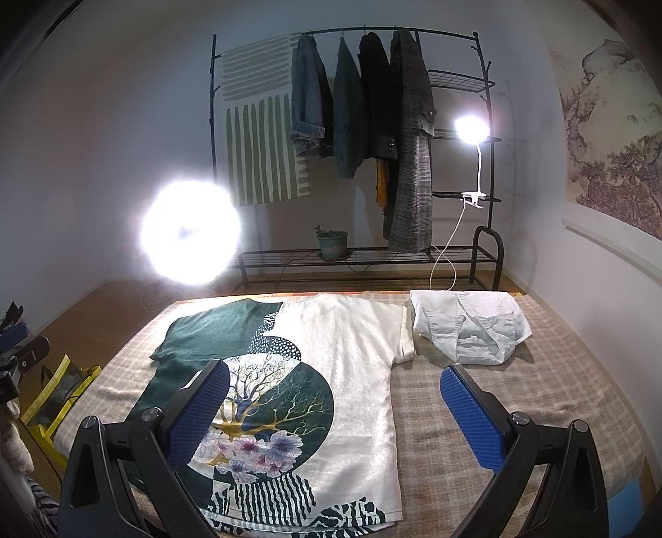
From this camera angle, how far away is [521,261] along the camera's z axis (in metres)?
1.308

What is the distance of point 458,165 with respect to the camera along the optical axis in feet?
4.285

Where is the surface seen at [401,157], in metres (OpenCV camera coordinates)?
(0.256, -0.483, 0.833)

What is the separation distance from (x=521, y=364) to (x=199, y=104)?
2147 mm

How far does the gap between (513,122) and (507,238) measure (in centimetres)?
82.7

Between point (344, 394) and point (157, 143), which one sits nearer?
point (344, 394)

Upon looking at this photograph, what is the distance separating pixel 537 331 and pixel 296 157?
3.674ft

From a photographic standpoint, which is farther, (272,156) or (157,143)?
(157,143)

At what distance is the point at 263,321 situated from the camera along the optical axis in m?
0.587

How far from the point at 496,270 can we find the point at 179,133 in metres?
2.228

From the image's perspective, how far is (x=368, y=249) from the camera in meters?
1.346

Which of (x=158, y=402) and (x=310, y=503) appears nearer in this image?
(x=310, y=503)

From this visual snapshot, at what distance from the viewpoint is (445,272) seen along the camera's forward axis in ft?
5.015

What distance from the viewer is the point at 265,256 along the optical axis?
1.406 metres

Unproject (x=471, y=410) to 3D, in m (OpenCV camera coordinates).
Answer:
(0.052, 0.047, 0.078)

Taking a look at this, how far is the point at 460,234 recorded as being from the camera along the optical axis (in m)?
1.515

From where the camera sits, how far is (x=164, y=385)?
395mm
